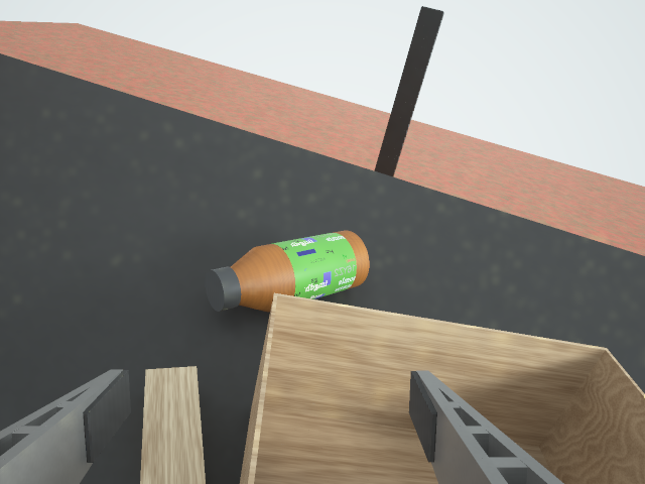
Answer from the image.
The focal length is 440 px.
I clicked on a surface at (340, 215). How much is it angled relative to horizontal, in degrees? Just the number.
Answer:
0
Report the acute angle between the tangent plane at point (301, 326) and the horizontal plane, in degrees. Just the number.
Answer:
90
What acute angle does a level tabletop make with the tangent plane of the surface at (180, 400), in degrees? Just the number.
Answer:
0
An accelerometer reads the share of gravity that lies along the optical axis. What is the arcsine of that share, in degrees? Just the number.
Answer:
28
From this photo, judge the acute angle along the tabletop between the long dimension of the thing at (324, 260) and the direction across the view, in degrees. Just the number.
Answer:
38
